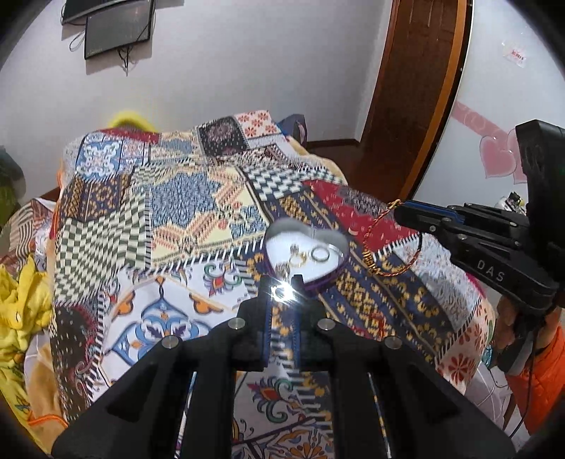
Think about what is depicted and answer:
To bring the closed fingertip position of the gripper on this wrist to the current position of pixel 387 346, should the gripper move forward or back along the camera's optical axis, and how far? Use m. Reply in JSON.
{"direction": "back", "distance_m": 0.067}

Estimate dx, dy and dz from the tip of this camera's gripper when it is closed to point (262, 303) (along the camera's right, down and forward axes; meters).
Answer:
(-0.009, -0.001, -0.037)

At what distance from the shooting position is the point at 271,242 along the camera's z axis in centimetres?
26.1

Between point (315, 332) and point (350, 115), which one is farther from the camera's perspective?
point (350, 115)

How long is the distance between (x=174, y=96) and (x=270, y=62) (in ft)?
2.200

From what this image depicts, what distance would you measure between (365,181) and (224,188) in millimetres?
1564

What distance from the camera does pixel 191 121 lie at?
1.189 m

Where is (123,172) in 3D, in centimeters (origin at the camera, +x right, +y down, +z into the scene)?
(-37.9, -13.3, 40.0)

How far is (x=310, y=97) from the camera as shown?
1.517 m

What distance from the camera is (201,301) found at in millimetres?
215

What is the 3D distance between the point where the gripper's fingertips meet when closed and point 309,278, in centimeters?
9.8

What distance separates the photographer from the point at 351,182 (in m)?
1.627

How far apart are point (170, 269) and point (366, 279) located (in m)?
0.237

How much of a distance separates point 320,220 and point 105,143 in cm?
57.8

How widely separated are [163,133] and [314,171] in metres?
0.534

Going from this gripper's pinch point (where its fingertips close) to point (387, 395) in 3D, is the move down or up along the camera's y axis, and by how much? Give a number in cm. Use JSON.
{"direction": "down", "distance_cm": 1.9}

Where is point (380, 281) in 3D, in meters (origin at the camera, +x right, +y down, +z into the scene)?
(0.116, 0.063, 0.235)

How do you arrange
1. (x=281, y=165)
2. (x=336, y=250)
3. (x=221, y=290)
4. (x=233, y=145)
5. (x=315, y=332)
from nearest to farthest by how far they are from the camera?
(x=315, y=332), (x=221, y=290), (x=336, y=250), (x=281, y=165), (x=233, y=145)

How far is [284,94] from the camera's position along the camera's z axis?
4.569 feet

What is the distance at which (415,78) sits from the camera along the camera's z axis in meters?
1.214

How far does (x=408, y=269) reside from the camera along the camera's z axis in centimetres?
24.4

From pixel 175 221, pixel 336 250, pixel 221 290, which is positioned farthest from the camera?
pixel 175 221

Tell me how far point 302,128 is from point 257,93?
405 millimetres

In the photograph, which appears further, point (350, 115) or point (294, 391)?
point (350, 115)

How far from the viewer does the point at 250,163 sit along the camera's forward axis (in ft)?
1.929

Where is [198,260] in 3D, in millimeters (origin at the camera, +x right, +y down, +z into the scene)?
(-104, 40, 251)

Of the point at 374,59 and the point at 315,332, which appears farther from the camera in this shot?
the point at 374,59
